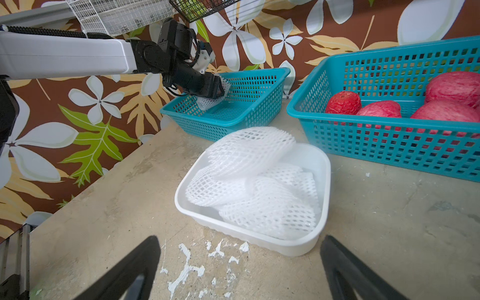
Q1. what's the forward distance to the white tray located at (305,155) from the fingertips along the tool axis
A1. Around 192 millimetres.

Q2. Sideways adjustment for the white tray?
A2. 112 millimetres to the right.

